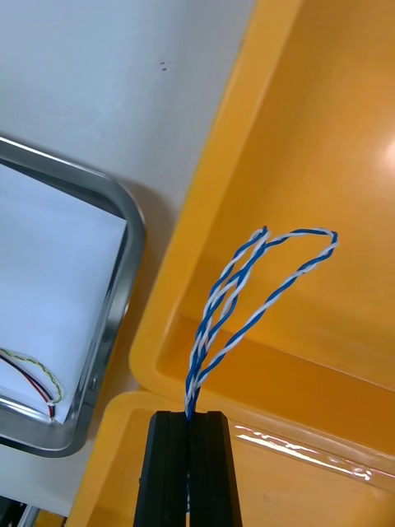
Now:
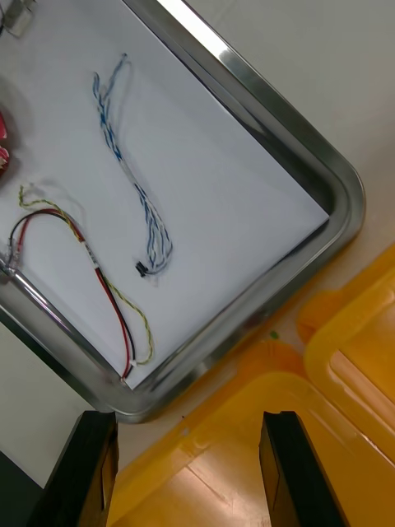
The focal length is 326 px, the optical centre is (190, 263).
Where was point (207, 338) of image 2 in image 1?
[88, 364]
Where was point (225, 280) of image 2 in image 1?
[80, 308]
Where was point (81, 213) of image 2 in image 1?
out of view
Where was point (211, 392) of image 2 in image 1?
hidden
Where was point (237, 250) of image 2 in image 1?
[74, 279]
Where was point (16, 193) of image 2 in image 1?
out of view
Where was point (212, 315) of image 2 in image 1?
[89, 341]
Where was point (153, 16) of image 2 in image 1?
out of view
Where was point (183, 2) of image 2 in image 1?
out of view
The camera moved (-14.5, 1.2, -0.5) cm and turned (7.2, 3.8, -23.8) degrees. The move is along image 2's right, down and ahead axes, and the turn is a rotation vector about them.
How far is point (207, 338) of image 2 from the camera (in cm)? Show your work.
Match in image 1: (88, 364)
Lens distortion: small
Without the rotation = (88, 364) rotated by (-7.2, -3.8, 23.8) degrees = (16, 354)
Shift in x = 16 - 207 = -191 px
Pixels from centre = 16 - 190 = -174 px
Depth = (focal length × move right - pixels from centre × move ahead) / shift = (326 × (-14.5) - (-174) × (-0.5)) / (-191) = (-4727 - 87) / (-191) = -4814 / (-191) = 25.2 cm
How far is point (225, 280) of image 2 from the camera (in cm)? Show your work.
Match in image 1: (80, 308)
Lens distortion: small
Without the rotation = (80, 308) rotated by (-7.2, -3.8, 23.8) degrees = (36, 296)
Shift in x = 36 - 225 = -189 px
Pixels from centre = 36 - 190 = -154 px
Depth = (focal length × move right - pixels from centre × move ahead) / shift = (326 × (-14.5) - (-154) × (-0.5)) / (-189) = (-4727 - 77) / (-189) = -4804 / (-189) = 25.4 cm
